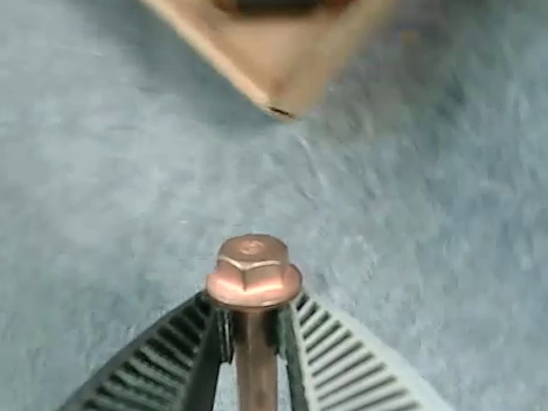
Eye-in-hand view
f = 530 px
What's the distance between the copper-coloured bolt at column 252, row 341 and the spot at pixel column 47, row 48?
1: 20.9 centimetres
2: 29.3 centimetres

1

For this image, determine the depth of the copper-coloured bolt at column 252, row 341.
1: 7.4 centimetres
2: 19.5 centimetres
3: 12.0 centimetres

3

depth of the spot at pixel column 125, row 298
1: 13.1 centimetres
2: 26.7 centimetres

2

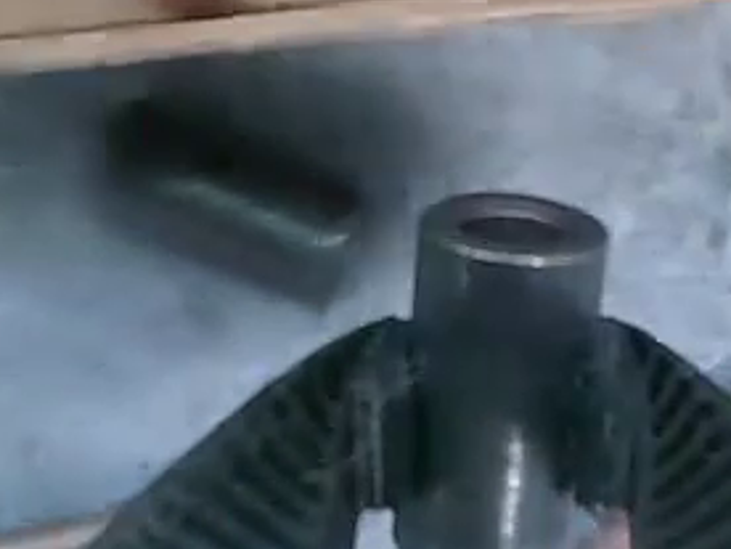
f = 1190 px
What's the distance between the held sleeve at column 509, row 263 and the spot at pixel column 271, row 433?
1: 2.6 centimetres
2: 4.3 centimetres
3: 7.1 centimetres

1

For this image, determine the depth of the held sleeve at column 509, row 263.
1: 11.0 centimetres
2: 5.4 centimetres

1

depth of the spot at pixel column 268, row 468
1: 10.7 centimetres
2: 17.9 centimetres
3: 6.3 centimetres

1

